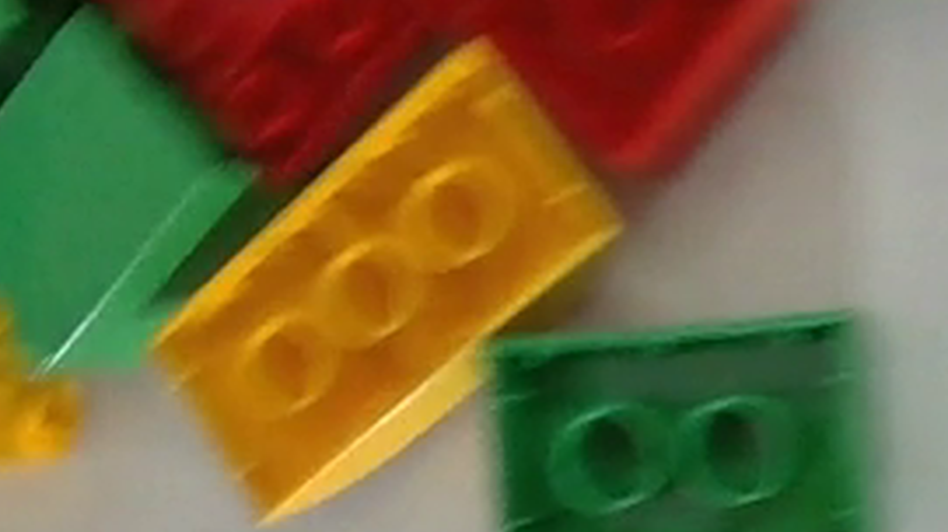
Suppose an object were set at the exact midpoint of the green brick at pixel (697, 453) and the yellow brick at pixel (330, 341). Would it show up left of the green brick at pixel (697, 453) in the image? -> yes
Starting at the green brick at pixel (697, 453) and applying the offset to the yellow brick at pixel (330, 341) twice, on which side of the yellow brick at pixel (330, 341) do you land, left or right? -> left
